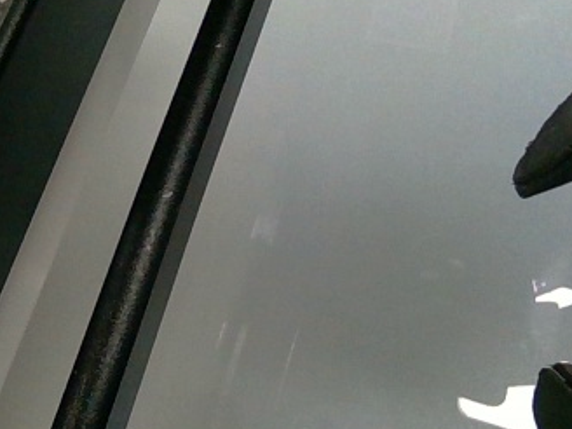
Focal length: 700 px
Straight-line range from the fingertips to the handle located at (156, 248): 2.5 cm.
